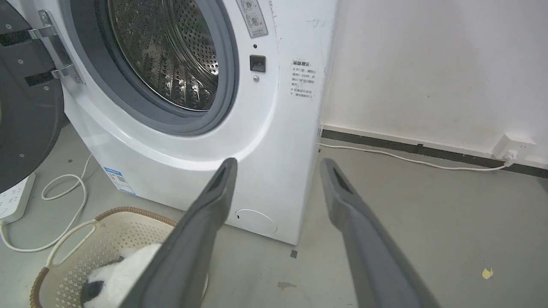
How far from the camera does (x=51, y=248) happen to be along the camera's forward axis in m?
0.57

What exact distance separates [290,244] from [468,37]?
2.567ft

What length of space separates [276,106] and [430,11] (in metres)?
0.61

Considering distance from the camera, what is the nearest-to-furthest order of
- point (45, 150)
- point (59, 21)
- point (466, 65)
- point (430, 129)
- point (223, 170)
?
point (223, 170) → point (59, 21) → point (45, 150) → point (466, 65) → point (430, 129)

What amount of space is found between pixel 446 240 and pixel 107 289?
2.785ft

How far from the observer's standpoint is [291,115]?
30.3cm

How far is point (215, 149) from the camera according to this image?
17.00 inches

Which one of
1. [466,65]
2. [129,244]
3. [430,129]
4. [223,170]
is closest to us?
[223,170]

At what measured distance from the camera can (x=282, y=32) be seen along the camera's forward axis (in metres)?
0.24

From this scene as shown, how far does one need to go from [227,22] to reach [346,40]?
21.55 inches

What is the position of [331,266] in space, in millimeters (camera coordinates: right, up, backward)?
(154, -299, -540)

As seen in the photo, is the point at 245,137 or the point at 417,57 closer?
the point at 245,137

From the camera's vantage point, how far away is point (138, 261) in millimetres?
426

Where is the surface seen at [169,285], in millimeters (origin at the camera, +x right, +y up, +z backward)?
(-27, -35, -54)

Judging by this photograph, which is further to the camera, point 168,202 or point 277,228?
point 168,202

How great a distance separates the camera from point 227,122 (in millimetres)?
379

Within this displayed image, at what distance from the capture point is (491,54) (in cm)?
57.7

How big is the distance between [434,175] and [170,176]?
887 millimetres

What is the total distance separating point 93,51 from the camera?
394mm

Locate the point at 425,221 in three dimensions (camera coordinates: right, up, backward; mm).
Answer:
(469, -215, -627)

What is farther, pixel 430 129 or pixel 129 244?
pixel 430 129

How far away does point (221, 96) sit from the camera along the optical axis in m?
0.34

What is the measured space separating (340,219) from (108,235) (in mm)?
623
